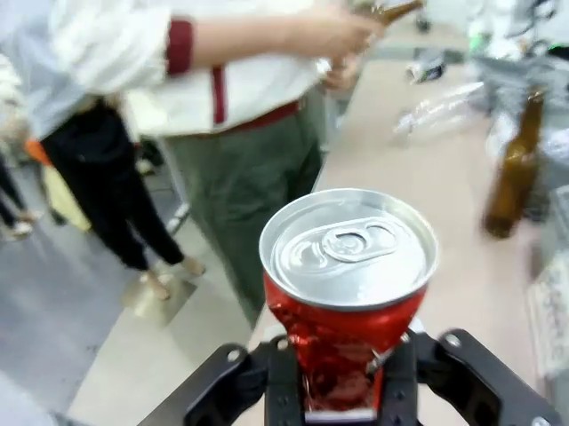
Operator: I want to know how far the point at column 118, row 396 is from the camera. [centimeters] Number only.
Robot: 109
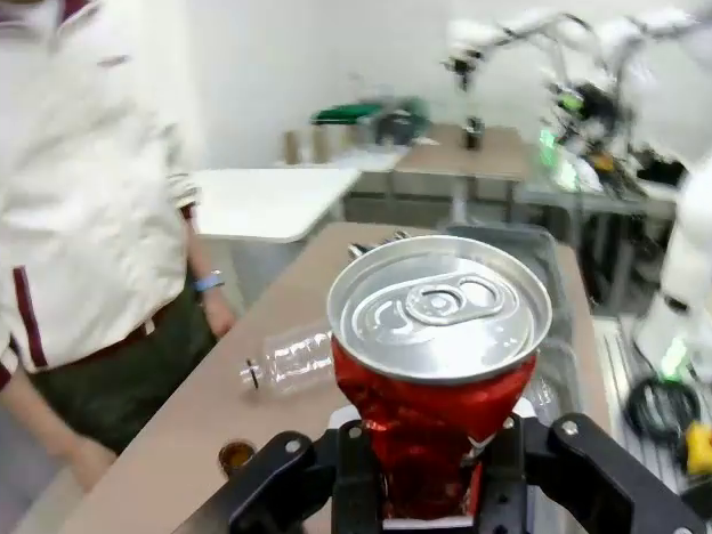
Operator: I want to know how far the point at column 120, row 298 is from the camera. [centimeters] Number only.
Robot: 51
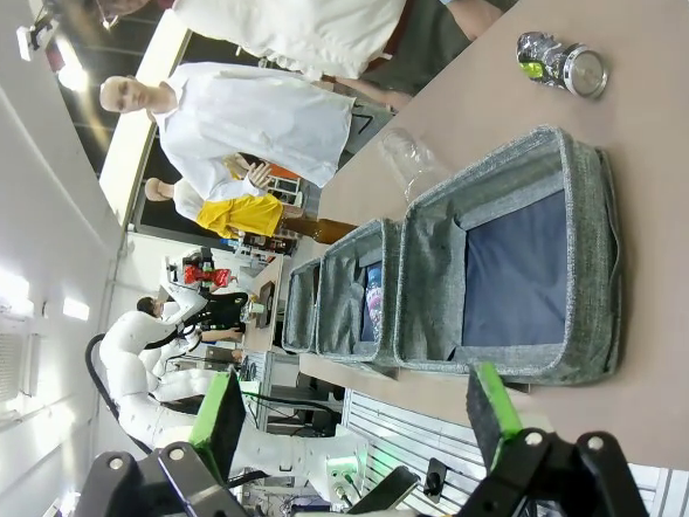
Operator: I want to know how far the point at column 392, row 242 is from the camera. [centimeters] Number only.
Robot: 63
